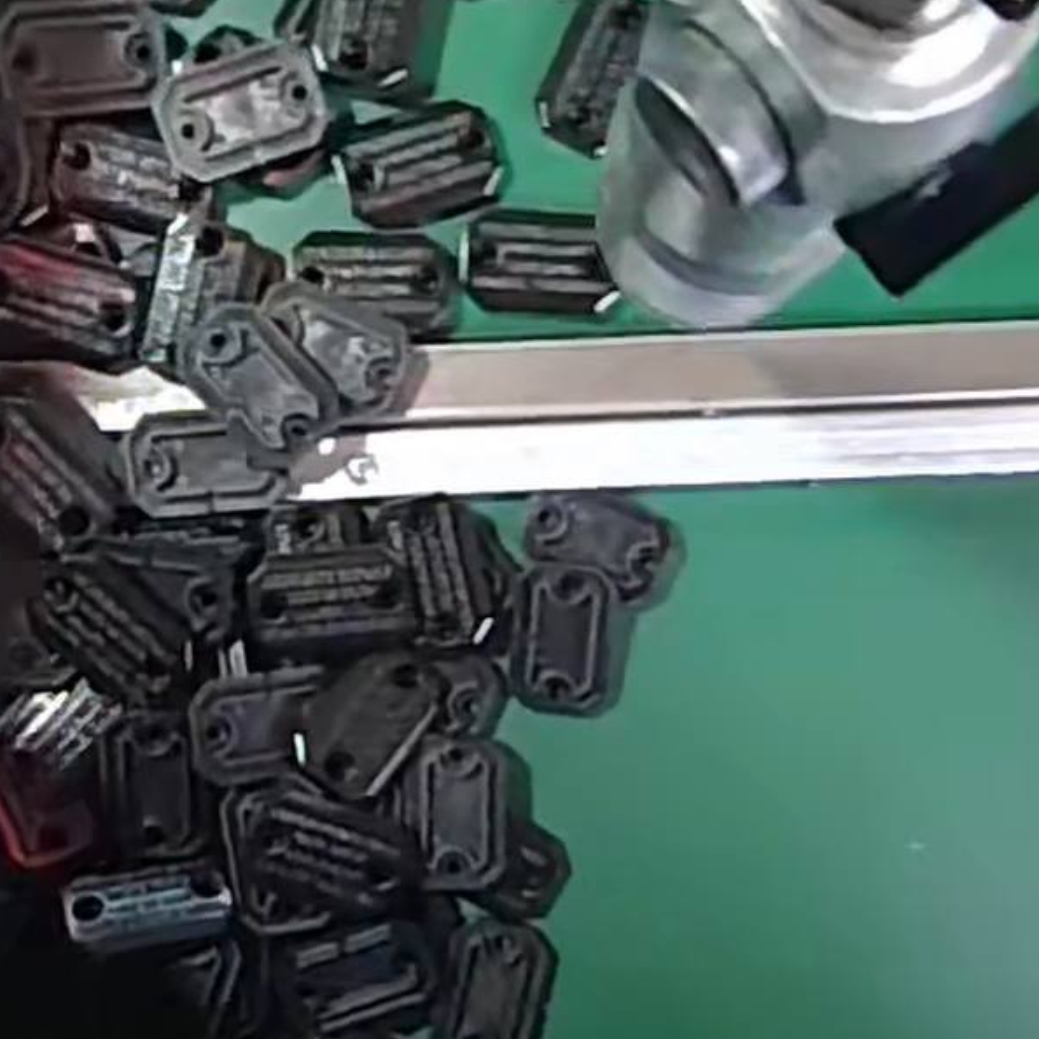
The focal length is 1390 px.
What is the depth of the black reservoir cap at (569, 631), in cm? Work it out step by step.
Opposite edges: (569, 566), (569, 717)
Physical size ~ 4.1 cm
Size in the image = 717 - 566 = 151 px
Depth = focal length * physical size / size in the image = 1390 * 4.1 / 151 = 37.7 cm
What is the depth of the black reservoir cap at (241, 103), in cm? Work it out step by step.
Opposite edges: (160, 136), (322, 86)
Physical size ~ 4.4 cm
Size in the image = sqrt((322 - 160)**2 + (136 - 86)**2) = 170 px
Depth = focal length * physical size / size in the image = 1390 * 4.4 / 170 = 36.0 cm
